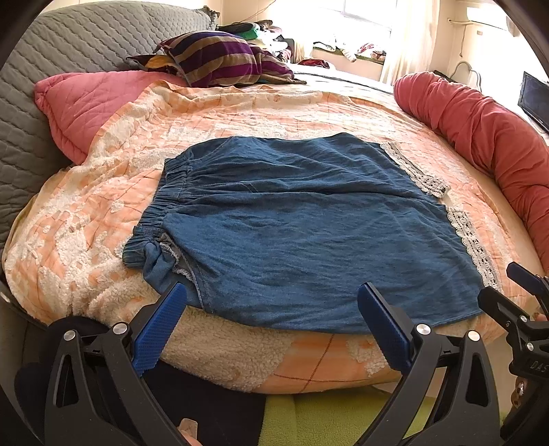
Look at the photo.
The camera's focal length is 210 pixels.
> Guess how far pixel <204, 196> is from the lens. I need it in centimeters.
That's 24.8 cm.
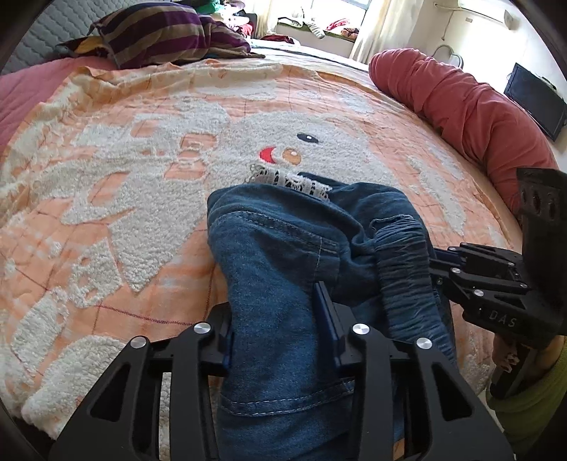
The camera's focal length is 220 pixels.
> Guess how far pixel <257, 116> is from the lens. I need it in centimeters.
That's 30.6 cm.
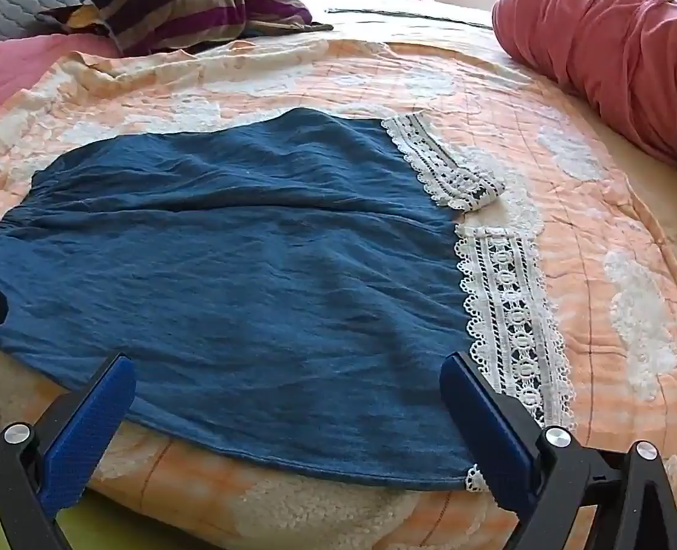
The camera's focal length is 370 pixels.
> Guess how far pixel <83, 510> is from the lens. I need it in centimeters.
That's 16.1 cm.
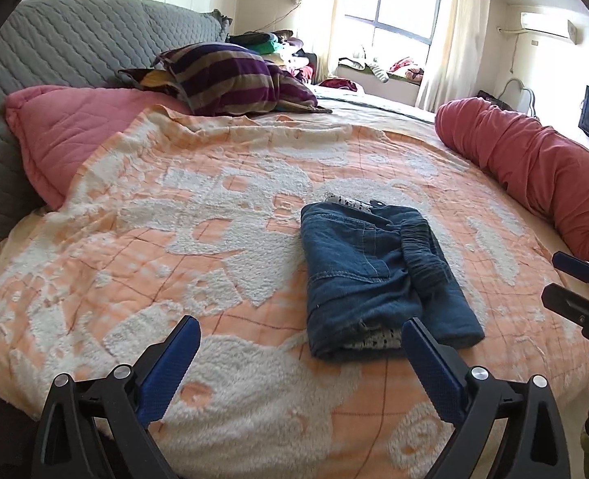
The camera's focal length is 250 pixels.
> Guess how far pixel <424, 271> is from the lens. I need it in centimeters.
That's 20.6 cm.
